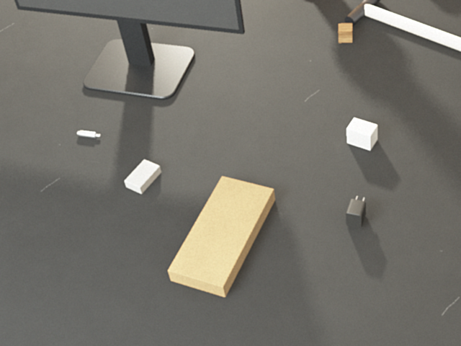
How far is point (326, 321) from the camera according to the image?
136.0cm

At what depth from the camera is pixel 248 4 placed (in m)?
1.97

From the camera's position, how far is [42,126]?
176.8 cm

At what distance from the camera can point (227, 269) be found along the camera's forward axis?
141.7cm

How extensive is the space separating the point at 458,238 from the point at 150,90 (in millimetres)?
726

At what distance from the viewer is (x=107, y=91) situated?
5.936 feet

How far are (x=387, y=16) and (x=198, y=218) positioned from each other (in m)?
0.68

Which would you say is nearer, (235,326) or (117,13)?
(235,326)

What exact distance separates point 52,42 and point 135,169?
51.1 cm

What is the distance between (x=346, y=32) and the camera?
1.81 metres

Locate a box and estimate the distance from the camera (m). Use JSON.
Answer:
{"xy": [222, 236], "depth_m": 1.466}

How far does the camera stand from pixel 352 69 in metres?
1.77

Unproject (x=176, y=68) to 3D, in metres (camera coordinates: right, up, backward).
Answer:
(-0.120, 0.231, -1.827)

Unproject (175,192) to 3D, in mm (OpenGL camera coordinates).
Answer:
(-106, -38, -1593)

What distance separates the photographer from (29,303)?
1.46 m

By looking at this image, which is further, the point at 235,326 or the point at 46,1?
the point at 46,1

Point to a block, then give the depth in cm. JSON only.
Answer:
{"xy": [142, 176], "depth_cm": 160.4}

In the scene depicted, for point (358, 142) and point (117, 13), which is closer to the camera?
point (358, 142)

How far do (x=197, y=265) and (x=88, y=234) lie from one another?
242mm
